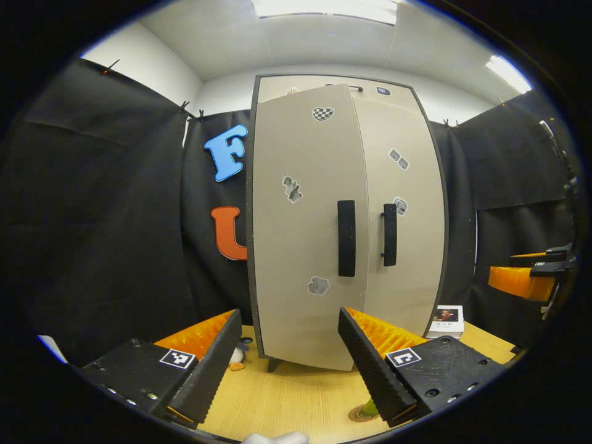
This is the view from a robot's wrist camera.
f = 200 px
1. What's the 3D distance the point at column 156, row 301 to the point at column 311, row 103 (centimetres)? Format: JSON
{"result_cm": 104.2}
2. Find the depth of the point at column 291, row 317. In centimetres, please. Format: JSON
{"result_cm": 40.1}
3. Between the point at column 173, row 342 and the point at column 224, row 155, how much farther out is the latter (centimetres)? Format: JSON
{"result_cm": 90.2}
4. Say the depth of the point at column 311, row 103. In centimetres, please. Format: JSON
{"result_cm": 37.4}
5. Would you say the point at column 192, row 317 is behind the point at column 411, row 150, depth-wise, from the camera's view? Format: JSON
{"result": true}
6. Tell me how far it is between the point at column 173, row 342 and the point at column 192, row 317. In centimetres, please. Format: JSON
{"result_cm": 112.0}
7. The point at column 156, row 301 is how far from the camera (centimetres)? Format: JSON
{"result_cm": 67.7}
8. Can you measure the point at column 291, row 317 to the point at column 411, row 150 (centimetres)? Format: JSON
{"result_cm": 52.5}
